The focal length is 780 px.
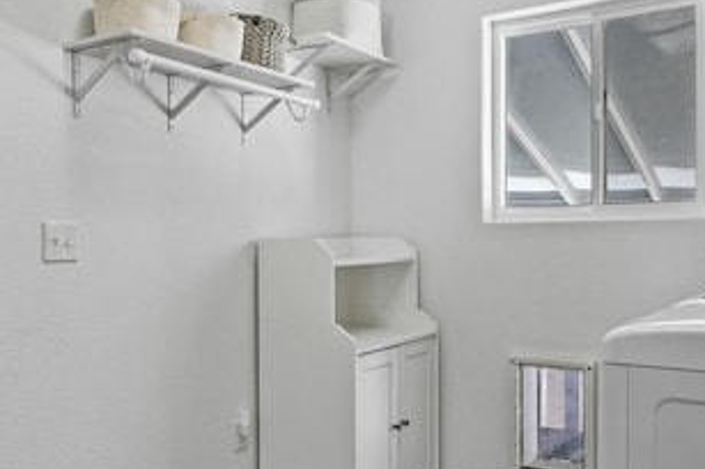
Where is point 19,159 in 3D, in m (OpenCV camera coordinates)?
(-0.90, -0.20, 2.08)

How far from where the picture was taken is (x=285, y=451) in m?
2.88

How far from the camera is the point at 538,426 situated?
316 centimetres

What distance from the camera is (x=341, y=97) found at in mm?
3494

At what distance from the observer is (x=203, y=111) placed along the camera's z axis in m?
2.72

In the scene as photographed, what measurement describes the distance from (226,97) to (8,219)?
40.4 inches

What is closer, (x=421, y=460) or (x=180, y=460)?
(x=180, y=460)

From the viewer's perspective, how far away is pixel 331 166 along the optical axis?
3434mm

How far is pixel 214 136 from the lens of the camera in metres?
2.78

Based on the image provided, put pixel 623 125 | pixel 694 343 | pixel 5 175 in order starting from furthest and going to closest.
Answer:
1. pixel 623 125
2. pixel 5 175
3. pixel 694 343

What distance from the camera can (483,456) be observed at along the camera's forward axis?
3.21 m

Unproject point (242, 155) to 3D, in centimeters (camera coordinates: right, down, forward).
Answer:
(-42, -29, 291)

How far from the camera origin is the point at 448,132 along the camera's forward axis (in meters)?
3.31

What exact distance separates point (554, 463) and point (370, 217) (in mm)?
1275

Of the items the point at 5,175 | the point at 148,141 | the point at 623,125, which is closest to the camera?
the point at 5,175

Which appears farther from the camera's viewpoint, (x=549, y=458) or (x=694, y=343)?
(x=549, y=458)

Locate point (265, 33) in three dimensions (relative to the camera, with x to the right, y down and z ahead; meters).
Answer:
(-0.30, -0.68, 2.65)

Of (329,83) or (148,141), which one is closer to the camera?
(148,141)

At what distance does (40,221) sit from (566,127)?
6.79 feet

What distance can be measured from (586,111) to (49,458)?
2.33 m

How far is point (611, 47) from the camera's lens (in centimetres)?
311

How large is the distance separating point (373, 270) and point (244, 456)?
100 centimetres

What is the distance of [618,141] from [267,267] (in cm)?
144
